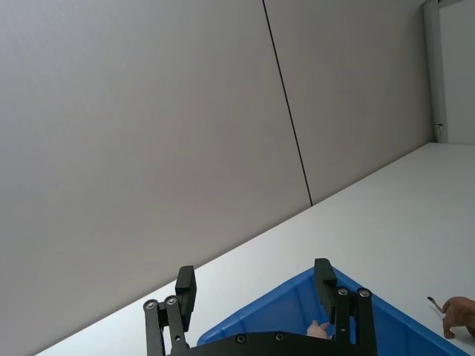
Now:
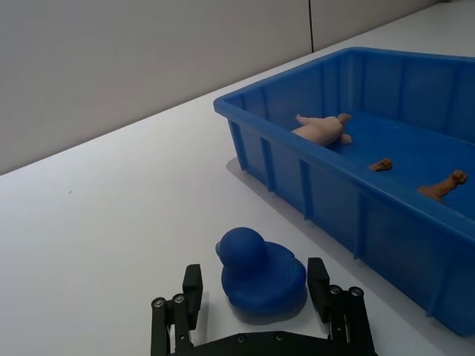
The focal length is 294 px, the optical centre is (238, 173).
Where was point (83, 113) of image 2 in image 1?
[103, 296]
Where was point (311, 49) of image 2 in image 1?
[310, 202]
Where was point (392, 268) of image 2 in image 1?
out of view
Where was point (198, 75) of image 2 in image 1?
[205, 245]
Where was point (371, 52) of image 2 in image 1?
[339, 277]
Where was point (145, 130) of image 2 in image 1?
hidden
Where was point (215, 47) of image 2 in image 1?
[219, 220]
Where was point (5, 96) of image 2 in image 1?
[40, 293]
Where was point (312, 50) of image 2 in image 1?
[311, 203]
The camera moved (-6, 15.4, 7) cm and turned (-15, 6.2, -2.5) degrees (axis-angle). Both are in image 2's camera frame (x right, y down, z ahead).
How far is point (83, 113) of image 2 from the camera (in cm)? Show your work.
Same point in image 1: (103, 296)
Lens distortion: small
Without the rotation = (103, 296) rotated by (15, -6.2, 2.5) degrees = (70, 211)
Disparity in y = 211 - 113 = 98 px
Pixels from centre = 211 - 173 = 38 px
Depth = (focal length * move down - pixels from centre * move ahead) / disparity = (294 * 15.4 - 38 * 7) / 98 = (4527.6 - 266) / 98 = 4261.6 / 98 = 43.5 cm
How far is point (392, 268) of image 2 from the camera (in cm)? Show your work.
Same point in image 1: out of view, so can't triangulate
Estimated depth ~ 15.9 cm
